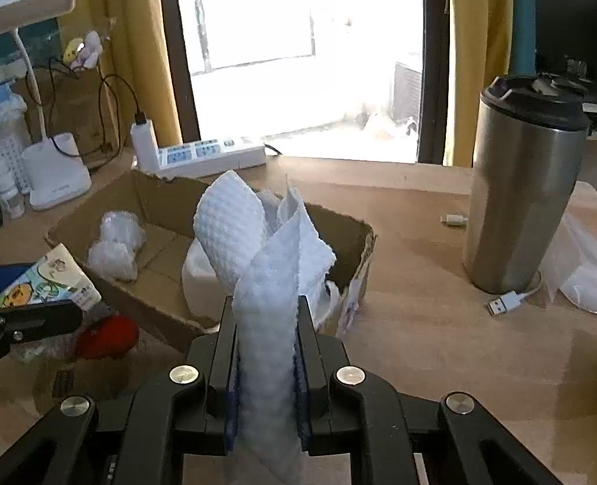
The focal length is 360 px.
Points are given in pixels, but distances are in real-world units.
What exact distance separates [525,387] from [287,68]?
2.214 meters

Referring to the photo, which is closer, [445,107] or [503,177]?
[503,177]

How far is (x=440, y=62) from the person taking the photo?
1.033 m

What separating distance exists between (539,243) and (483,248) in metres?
0.048

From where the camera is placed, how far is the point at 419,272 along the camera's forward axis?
309 mm

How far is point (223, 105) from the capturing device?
6.943 ft

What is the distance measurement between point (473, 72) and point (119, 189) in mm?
840

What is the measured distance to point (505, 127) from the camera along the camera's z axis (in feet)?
0.657

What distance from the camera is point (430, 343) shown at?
0.815ft

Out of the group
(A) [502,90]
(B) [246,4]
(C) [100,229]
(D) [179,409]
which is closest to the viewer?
(D) [179,409]

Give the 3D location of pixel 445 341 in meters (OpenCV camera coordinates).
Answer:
(0.111, 0.076, 0.248)

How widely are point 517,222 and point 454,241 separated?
0.109 meters

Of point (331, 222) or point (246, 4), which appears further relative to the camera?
point (246, 4)

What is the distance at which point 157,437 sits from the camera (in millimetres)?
59

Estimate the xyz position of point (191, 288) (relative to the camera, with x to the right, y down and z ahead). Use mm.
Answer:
(-76, 34, 250)

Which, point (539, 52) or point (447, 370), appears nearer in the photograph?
point (447, 370)

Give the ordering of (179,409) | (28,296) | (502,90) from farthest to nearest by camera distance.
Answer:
(502,90) > (28,296) > (179,409)

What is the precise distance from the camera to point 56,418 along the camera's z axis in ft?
0.190

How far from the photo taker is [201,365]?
87 millimetres

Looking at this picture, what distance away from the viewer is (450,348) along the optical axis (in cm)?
24.2

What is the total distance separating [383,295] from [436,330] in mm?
55

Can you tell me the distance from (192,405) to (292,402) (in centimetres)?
2.7

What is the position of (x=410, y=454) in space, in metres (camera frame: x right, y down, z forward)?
(0.022, 0.040, 0.057)
